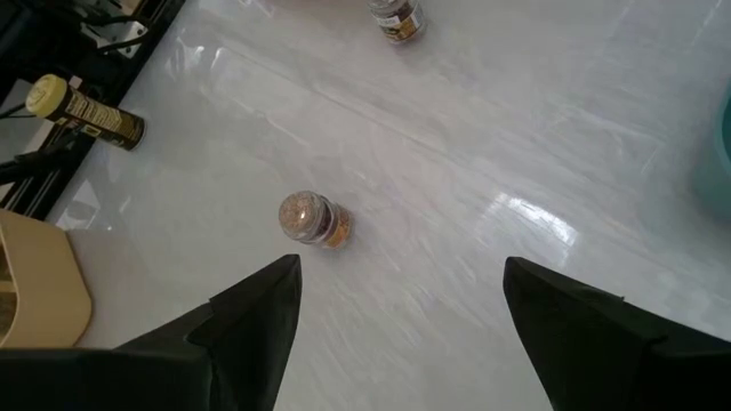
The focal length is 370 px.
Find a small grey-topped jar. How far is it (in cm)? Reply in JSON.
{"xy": [312, 218], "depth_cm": 27.1}
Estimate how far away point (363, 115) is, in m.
0.344
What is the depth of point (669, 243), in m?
0.222
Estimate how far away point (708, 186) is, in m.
0.218
